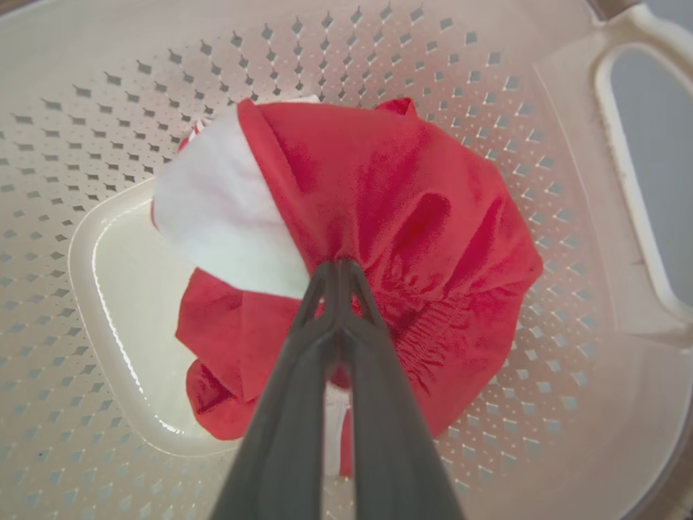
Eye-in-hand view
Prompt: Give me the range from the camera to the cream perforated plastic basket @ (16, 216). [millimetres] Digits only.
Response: 169

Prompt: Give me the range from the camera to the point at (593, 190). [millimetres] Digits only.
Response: 161

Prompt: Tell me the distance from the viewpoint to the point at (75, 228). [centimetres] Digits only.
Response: 21

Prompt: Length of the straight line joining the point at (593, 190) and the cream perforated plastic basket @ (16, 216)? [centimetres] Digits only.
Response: 28

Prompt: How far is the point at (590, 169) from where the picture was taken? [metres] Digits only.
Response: 0.16

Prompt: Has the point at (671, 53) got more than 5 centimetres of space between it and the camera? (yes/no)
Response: yes

